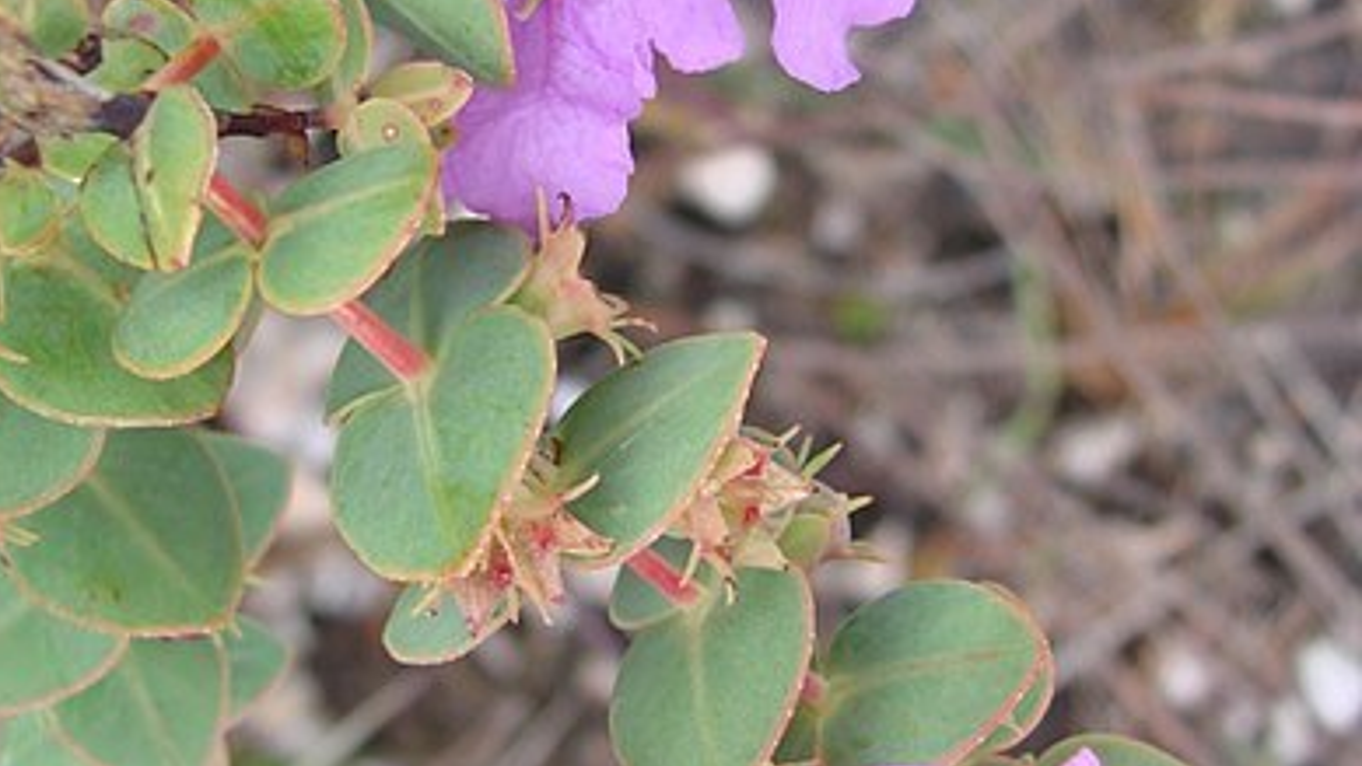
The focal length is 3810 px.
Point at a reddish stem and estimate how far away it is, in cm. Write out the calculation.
Pixel: (344, 313)
Opposite edges: (208, 187), (421, 376)
Size in pixels = sqrt((421 - 208)**2 + (376 - 187)**2) = 285 px
Real size ~ 1.7 cm
Depth = focal length * real size / size in pixels = 3810 * 1.7 / 285 = 22.7 cm
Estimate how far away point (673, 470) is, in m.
0.215
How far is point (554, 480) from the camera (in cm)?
22.1
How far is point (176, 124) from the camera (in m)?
0.207
